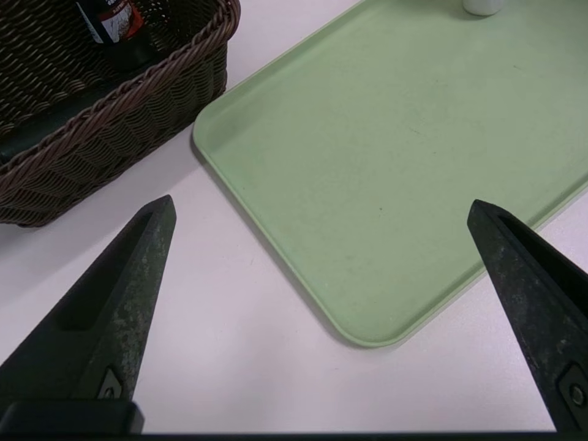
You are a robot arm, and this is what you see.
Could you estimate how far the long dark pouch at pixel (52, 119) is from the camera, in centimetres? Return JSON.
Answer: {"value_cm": 33.6}
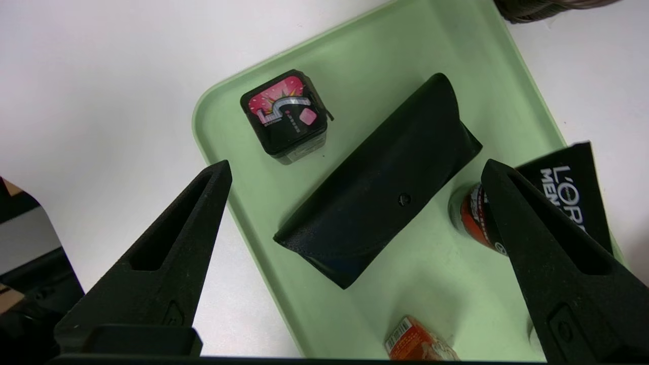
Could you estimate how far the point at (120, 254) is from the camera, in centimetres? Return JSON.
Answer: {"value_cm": 27.2}
